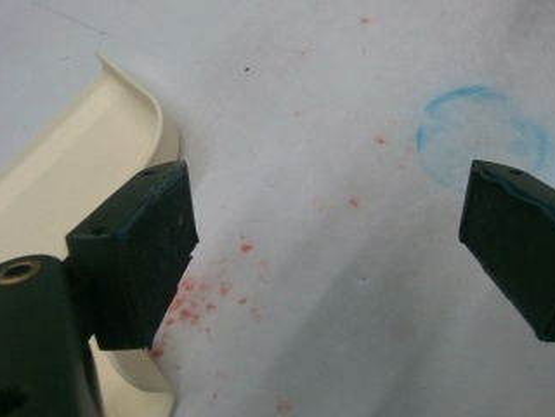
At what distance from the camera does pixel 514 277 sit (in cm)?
7.8

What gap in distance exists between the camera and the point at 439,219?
0.420 ft

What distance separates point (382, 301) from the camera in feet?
0.405

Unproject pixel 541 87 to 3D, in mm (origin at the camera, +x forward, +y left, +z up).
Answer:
(135, -102, 46)

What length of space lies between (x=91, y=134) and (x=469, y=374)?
206 mm

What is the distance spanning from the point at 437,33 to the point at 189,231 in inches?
5.55

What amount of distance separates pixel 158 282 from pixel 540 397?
106mm

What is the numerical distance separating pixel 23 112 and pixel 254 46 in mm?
153

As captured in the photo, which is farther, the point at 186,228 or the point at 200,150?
the point at 200,150

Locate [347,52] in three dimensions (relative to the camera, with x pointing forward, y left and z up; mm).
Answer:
(175, -33, 73)

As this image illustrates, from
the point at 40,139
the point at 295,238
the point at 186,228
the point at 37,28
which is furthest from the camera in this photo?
the point at 37,28

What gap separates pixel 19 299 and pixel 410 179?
0.121m

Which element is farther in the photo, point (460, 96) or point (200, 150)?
point (200, 150)

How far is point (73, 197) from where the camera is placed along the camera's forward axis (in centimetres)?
19.2

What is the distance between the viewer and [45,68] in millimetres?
256

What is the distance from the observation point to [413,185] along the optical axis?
137 mm

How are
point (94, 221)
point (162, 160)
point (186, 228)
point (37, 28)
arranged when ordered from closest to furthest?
point (94, 221) < point (186, 228) < point (162, 160) < point (37, 28)

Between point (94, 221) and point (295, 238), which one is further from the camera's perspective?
point (295, 238)

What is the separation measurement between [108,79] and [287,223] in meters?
0.143

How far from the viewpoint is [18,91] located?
10.04 inches

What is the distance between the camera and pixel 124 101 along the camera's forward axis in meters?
0.207

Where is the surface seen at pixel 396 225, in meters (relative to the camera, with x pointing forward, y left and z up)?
(0.133, -0.043, -0.006)

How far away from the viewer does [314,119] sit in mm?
165
